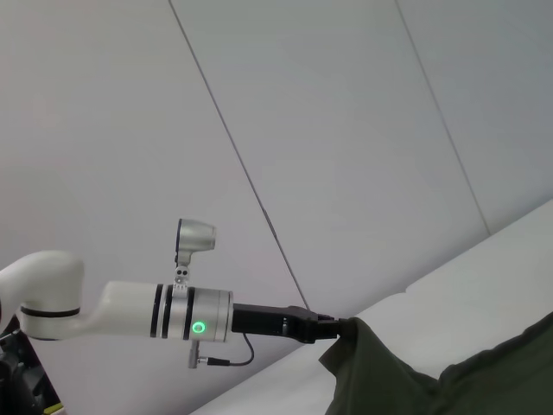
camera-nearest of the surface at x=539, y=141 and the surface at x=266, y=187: the surface at x=266, y=187
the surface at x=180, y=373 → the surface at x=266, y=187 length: 327 millimetres
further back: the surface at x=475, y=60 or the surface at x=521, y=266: the surface at x=475, y=60
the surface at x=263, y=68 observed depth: 863 millimetres
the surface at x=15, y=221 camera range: 752 millimetres
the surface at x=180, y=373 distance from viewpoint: 826 millimetres
